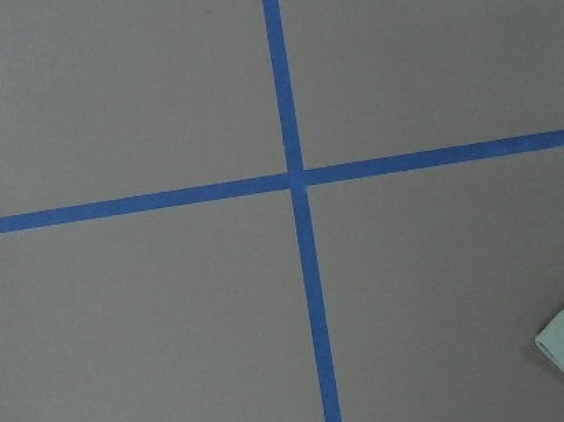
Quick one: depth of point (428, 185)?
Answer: About 38.6 cm.
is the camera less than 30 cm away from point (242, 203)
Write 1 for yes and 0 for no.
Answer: 0
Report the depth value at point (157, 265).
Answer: About 39.1 cm.
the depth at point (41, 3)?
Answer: About 40.3 cm.
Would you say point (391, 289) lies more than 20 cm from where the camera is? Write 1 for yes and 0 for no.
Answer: 1
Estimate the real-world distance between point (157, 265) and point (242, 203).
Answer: About 6.5 cm.
